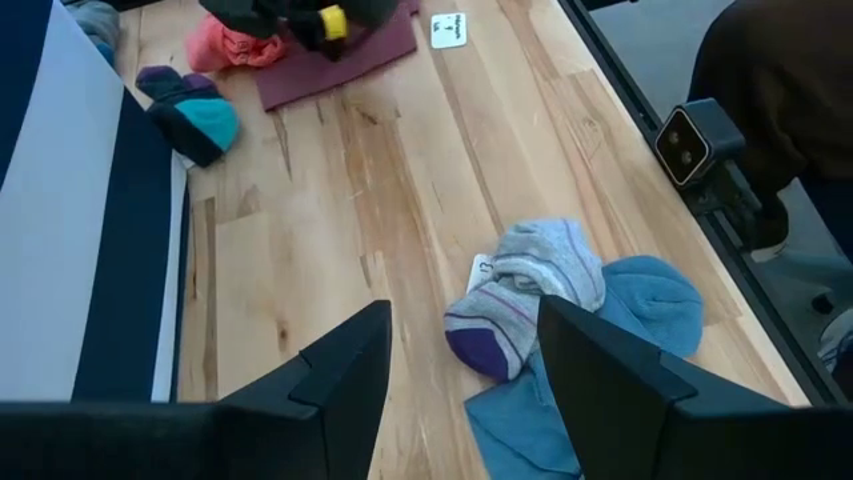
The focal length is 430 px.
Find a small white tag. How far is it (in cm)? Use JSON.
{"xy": [448, 24], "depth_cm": 44.3}
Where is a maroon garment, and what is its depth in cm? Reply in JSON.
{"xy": [303, 74], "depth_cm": 43.2}
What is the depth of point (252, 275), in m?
0.34
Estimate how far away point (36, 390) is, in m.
0.20
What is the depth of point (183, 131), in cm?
37.2
